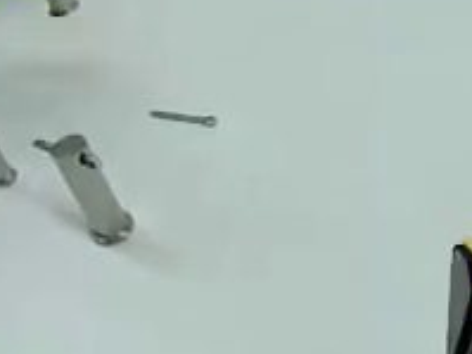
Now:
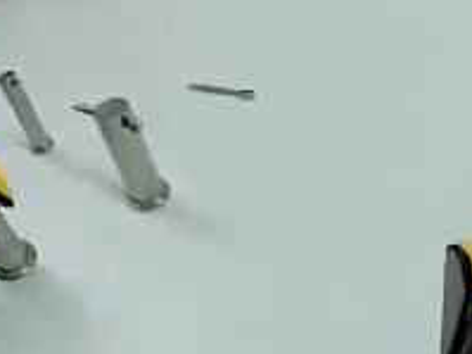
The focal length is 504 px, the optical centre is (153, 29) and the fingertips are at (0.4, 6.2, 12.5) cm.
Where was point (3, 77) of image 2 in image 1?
out of view
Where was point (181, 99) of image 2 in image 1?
[143, 126]
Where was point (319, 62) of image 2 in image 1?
[283, 83]
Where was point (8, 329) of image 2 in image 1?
out of view
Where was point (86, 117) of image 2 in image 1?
[45, 154]
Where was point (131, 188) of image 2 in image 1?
[94, 223]
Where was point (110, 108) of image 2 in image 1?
[68, 145]
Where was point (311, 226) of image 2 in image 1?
[278, 255]
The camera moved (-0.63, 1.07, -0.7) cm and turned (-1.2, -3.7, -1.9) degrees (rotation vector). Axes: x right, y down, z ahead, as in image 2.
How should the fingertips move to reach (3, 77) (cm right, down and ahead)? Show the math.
In image 1: out of view, so can't triangulate
Estimated depth ≈ 32.1 cm
Right of the camera ≈ -9.9 cm
Down from the camera ≈ 3.2 cm
From the fingertips = (right, down, depth) - fingertips = (-9.9, 3.2, 32.1) - (0.4, 6.2, 12.5) = (-10.3, -3.0, 19.6) cm
Between the fingers? no
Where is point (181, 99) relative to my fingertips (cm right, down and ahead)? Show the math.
In image 1: (143, 126)
Lens distortion: too large to triangulate
Estimated depth ≈ 35.4 cm
Right of the camera = (x - centre x) * depth / focal length = (181 - 153) * 35.4 / 504 = 2.0 cm
Down from the camera = (y - centre y) * depth / focal length = (99 - 29) * 35.4 / 504 = 4.9 cm
From the fingertips = (right, down, depth) - fingertips = (2.0, 4.9, 35.4) - (0.4, 6.2, 12.5) = (1.6, -1.3, 22.9) cm
Between the fingers? no
